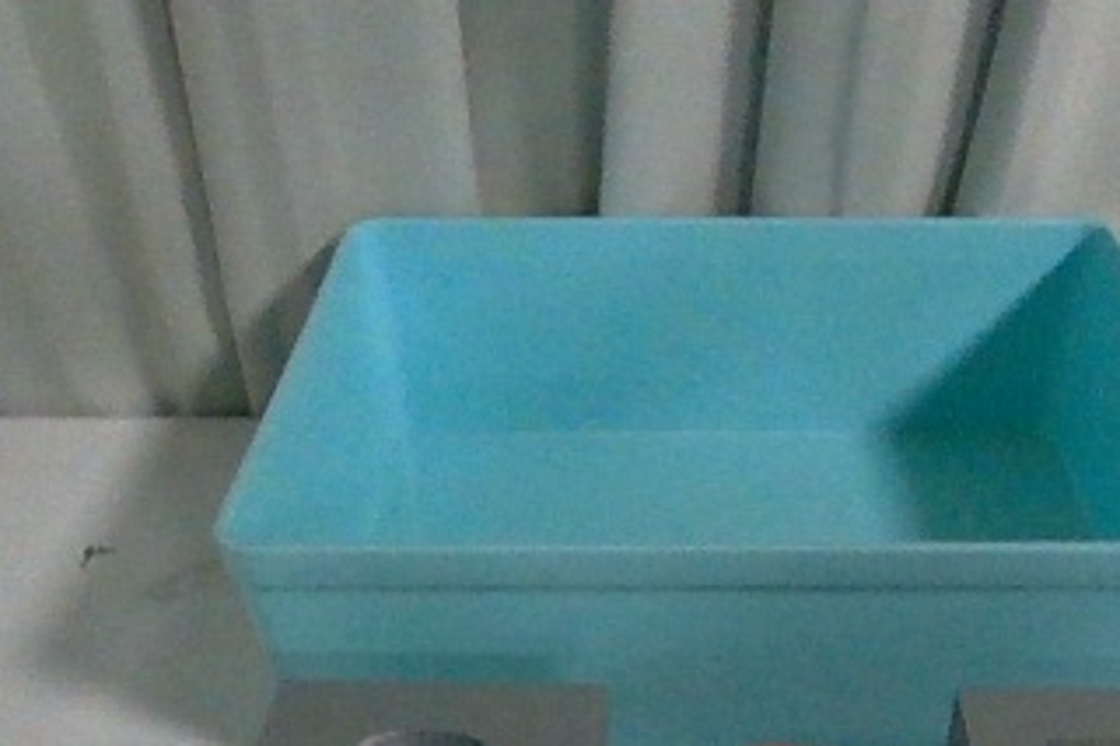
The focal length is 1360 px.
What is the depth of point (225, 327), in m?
0.62
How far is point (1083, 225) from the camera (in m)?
0.59
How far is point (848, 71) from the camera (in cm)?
53.9
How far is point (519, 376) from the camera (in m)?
0.56
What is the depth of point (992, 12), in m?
0.53
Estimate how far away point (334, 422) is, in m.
0.57
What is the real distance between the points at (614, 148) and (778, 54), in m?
0.08
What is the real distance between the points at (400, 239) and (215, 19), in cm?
11.2
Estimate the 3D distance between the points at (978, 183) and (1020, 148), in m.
0.02
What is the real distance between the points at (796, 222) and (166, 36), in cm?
26.2
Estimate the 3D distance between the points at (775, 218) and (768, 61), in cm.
6.2
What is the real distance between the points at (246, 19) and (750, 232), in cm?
21.8
